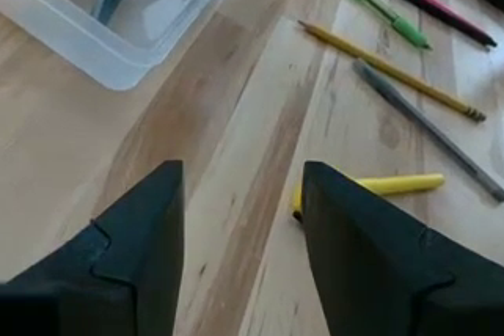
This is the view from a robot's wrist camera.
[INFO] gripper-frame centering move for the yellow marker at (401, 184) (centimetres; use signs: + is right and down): [11.5, 10.5]
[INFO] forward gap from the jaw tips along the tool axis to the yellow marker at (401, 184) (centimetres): 18.9
